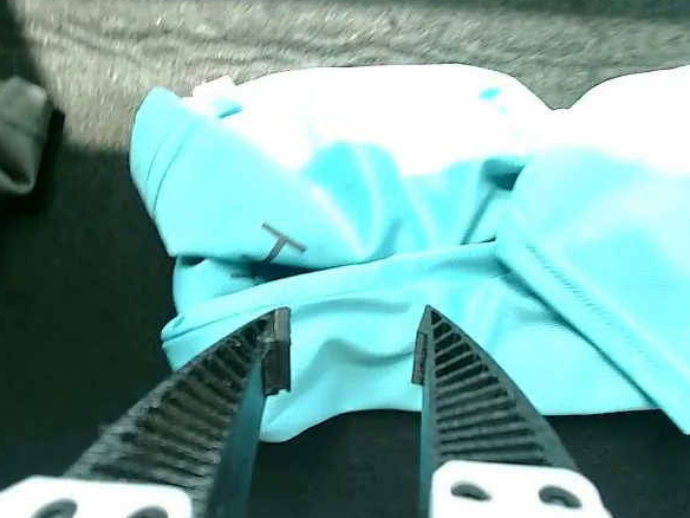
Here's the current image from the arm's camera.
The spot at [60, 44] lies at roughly 24.1 cm from the camera.
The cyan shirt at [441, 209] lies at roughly 20.8 cm from the camera.
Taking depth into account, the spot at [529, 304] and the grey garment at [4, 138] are 21.5 cm apart.
